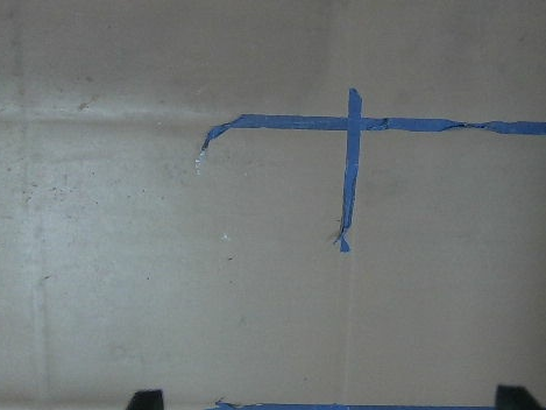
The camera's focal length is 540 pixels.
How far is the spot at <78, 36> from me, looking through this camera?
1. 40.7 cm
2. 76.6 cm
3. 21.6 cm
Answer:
1.
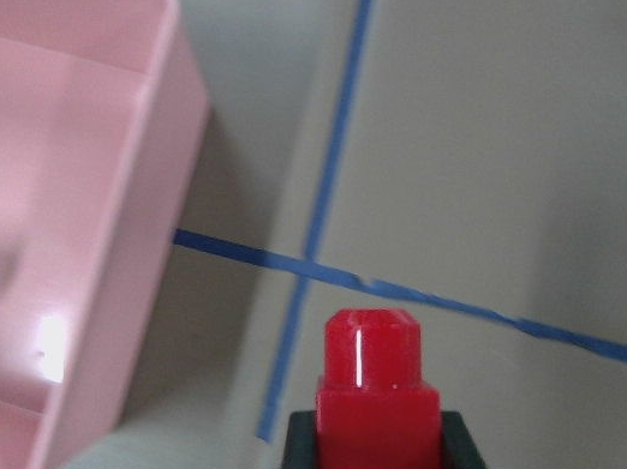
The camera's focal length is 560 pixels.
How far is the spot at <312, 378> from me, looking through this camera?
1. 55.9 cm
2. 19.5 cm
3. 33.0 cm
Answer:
3.
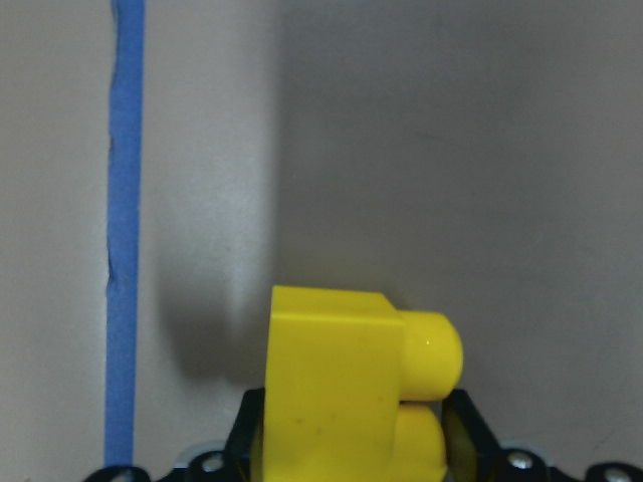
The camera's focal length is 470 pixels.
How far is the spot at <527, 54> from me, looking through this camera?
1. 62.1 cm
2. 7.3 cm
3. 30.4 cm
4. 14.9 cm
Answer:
4.
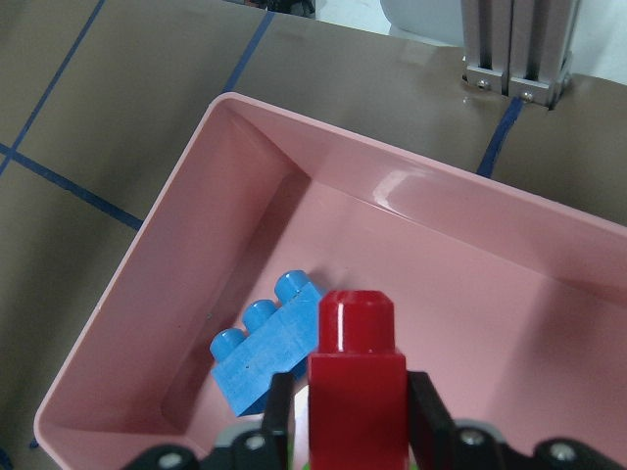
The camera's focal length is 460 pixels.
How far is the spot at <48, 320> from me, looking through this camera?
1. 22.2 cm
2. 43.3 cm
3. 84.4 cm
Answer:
2.
